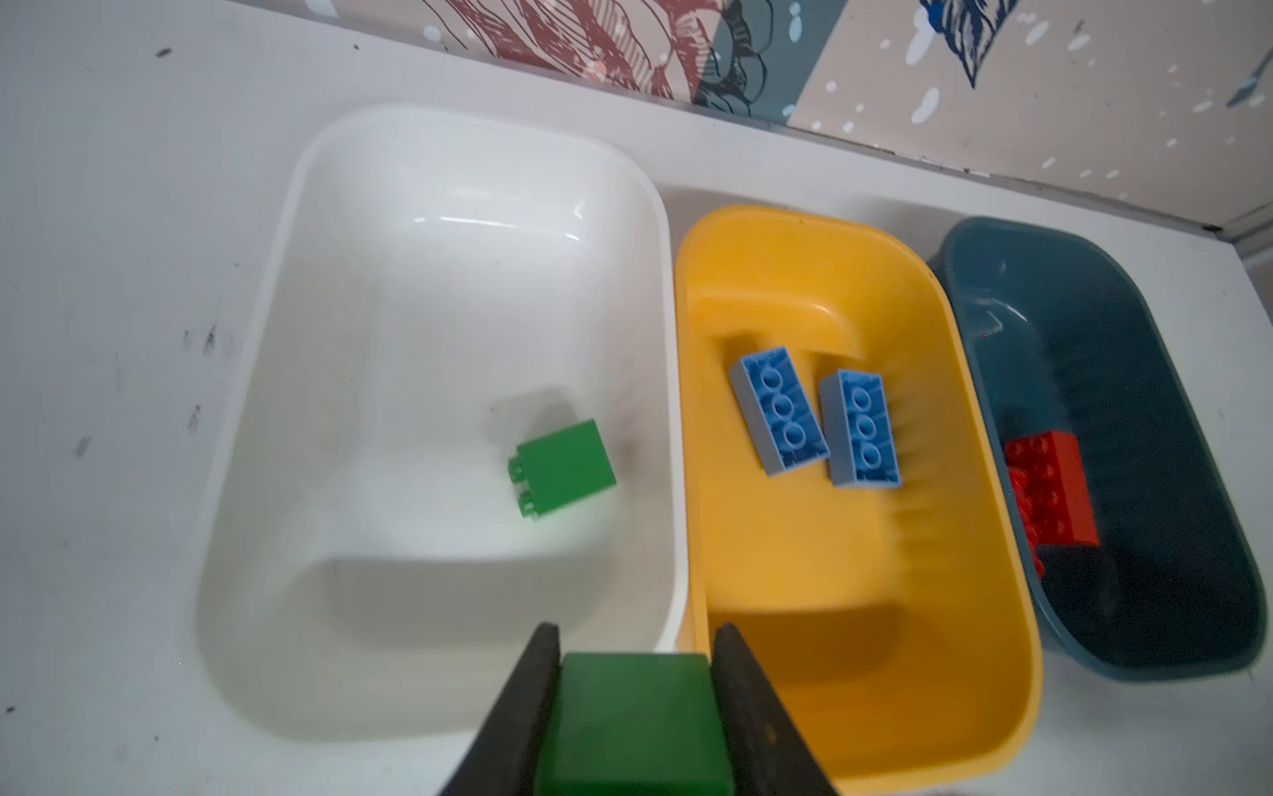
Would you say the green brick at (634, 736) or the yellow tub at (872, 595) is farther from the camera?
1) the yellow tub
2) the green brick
1
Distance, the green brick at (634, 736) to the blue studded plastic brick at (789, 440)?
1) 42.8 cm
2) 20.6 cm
2
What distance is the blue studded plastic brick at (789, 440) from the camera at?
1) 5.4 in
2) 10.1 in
2
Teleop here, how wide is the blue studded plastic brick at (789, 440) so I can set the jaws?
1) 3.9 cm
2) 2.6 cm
1
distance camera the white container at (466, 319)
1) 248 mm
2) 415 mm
1
